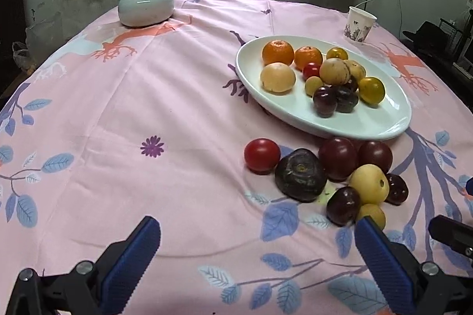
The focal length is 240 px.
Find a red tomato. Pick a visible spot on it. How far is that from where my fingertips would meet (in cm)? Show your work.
Where the fingertips would meet: at (255, 211), depth ≈ 13.1 cm
Red tomato: at (261, 155), depth ≈ 20.8 cm
Ahead = object depth - fingertip depth = 20.8 - 13.1 = 7.7 cm
Right of the fingertips ≈ 0.5 cm
Down from the fingertips ≈ -2.9 cm
Distance = √(ahead² + right² + down²) = √(7.7² + 0.5² + (-2.9)²) = 8.2 cm
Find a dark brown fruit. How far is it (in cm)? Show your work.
Location: (300, 175)
Edges: (286, 155), (314, 200)
Size in the image = √((314 - 286)² + (200 - 155)²) = 53 px
Real size ≈ 4.7 cm
Depth = focal length · real size / size in the image = 240 · 4.7 / 53 = 21.3 cm
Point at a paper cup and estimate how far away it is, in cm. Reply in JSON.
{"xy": [359, 24], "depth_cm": 47.3}
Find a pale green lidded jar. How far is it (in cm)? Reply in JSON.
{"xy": [146, 4], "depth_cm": 41.7}
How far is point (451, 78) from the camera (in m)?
0.856
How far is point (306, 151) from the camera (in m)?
0.220
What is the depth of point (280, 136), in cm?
26.0
